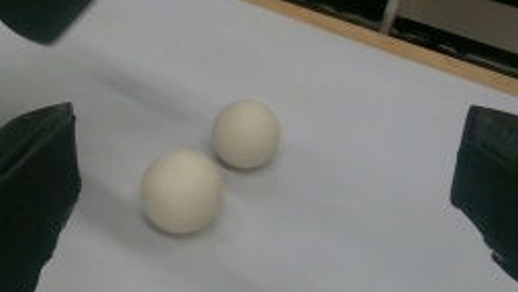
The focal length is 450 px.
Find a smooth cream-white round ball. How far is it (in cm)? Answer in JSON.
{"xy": [182, 182], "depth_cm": 20.0}
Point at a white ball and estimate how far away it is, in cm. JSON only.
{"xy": [245, 133], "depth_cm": 24.4}
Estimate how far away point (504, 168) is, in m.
0.073
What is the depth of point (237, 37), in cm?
42.0
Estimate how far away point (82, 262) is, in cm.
19.9
